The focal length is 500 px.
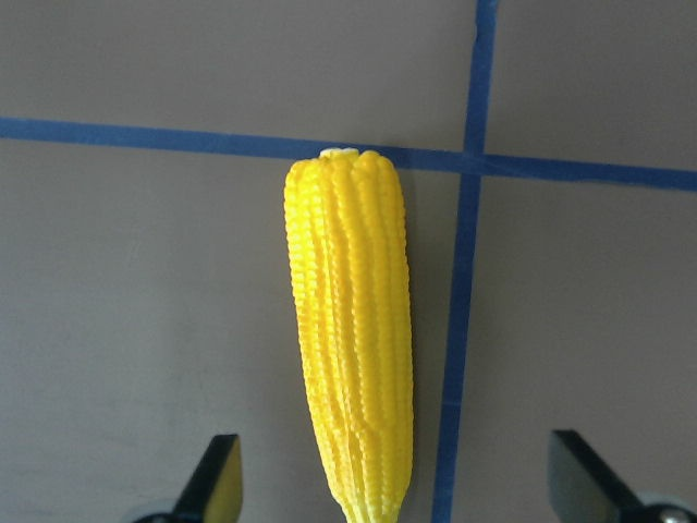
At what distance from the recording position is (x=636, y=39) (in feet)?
0.755

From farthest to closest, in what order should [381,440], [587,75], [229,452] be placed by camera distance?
[587,75] > [381,440] > [229,452]

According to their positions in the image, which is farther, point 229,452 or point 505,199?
point 505,199

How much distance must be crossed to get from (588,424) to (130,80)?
0.274 meters

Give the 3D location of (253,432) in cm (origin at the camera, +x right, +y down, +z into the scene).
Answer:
(-4.9, 8.5, 24.8)

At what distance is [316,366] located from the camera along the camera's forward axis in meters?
0.208

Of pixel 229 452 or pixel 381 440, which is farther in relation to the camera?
pixel 381 440

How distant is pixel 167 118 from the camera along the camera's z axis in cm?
23.2

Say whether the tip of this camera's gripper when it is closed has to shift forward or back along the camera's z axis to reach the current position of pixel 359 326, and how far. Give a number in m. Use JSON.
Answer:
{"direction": "forward", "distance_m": 0.040}

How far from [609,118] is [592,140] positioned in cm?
1.2

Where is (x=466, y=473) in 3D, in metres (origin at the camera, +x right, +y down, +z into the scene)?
(0.057, 0.106, 0.252)

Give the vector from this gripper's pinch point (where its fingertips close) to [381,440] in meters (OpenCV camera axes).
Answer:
(0.000, 0.016, 0.049)

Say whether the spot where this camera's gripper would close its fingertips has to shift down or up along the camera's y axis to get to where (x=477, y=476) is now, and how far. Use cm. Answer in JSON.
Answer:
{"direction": "down", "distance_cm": 5.0}

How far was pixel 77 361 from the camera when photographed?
243mm

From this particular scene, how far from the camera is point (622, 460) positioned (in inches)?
9.89

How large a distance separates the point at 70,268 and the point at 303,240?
0.397 ft

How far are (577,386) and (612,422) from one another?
1.03 inches

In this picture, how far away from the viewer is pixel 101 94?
230mm

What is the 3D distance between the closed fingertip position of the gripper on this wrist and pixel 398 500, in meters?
0.076

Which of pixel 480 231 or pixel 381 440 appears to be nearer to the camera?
pixel 381 440

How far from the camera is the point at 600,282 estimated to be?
0.242m

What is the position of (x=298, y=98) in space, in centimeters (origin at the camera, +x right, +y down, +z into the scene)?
(-2.5, -7.4, 23.1)

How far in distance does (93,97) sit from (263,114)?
0.256ft

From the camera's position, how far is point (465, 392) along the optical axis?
0.247m

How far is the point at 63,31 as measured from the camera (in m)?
0.227

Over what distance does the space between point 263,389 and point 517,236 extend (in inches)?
5.64

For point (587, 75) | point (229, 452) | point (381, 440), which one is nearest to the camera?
point (229, 452)
